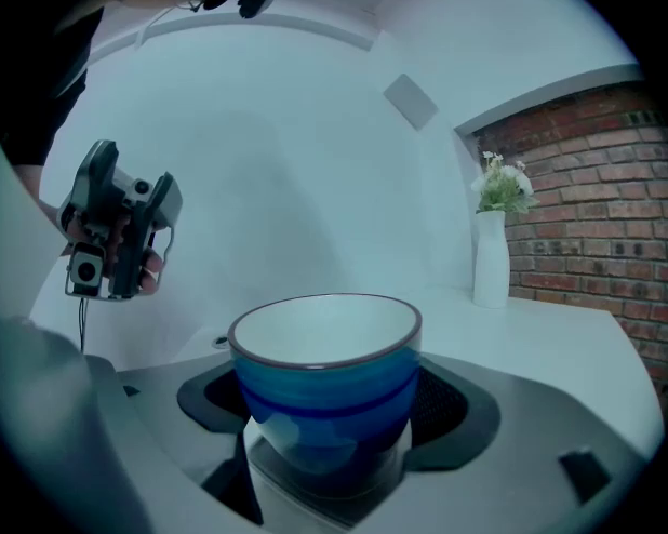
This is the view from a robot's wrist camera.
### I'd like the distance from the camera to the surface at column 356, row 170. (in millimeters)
450 millimetres

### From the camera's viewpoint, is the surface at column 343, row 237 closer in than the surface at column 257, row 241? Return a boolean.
False

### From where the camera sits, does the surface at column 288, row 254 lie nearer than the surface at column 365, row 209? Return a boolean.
True

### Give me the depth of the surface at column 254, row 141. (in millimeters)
346 millimetres

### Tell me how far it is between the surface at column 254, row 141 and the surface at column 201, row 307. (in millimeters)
454 millimetres

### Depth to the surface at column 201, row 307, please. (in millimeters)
332 millimetres

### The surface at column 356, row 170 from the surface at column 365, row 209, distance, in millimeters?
126 millimetres

